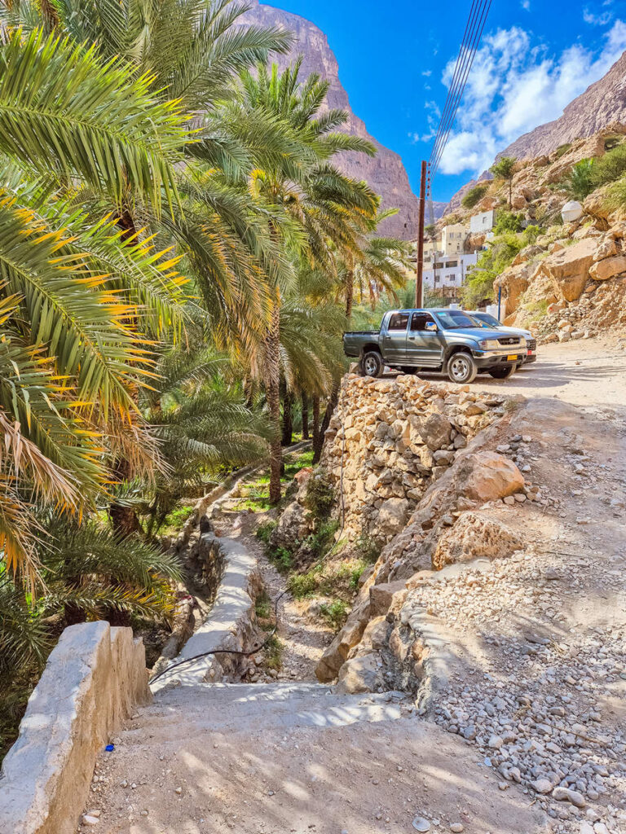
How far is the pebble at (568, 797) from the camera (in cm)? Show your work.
Opposite edges: (552, 790), (586, 802)
Actual size ≈ 20.3 cm
Size in pixels = √((586 − 552)² + (802 − 790)²) = 36 px
Focal length ≈ 490 px
Distance from the camera = focal length × actual size / size in pixels = 490 × 20.3 / 36 = 276.3 cm
